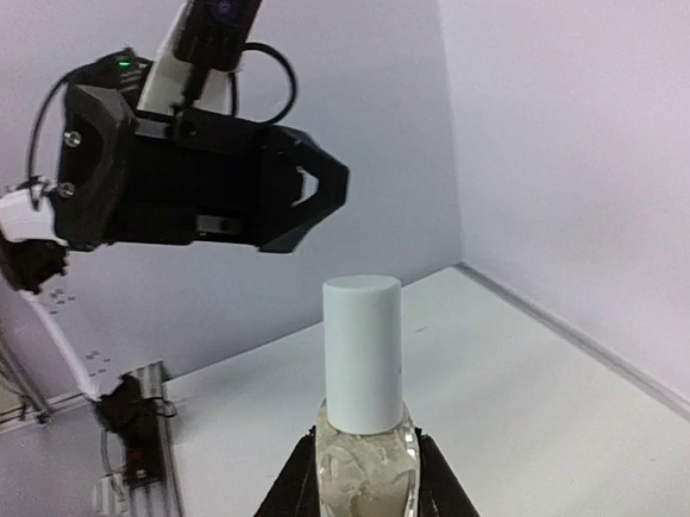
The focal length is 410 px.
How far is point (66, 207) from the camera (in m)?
0.133
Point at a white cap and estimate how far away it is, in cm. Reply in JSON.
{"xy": [362, 303], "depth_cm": 7.4}
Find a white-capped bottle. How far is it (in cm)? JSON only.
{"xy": [368, 445], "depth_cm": 7.2}
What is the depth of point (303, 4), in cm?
64.1
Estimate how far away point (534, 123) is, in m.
0.664
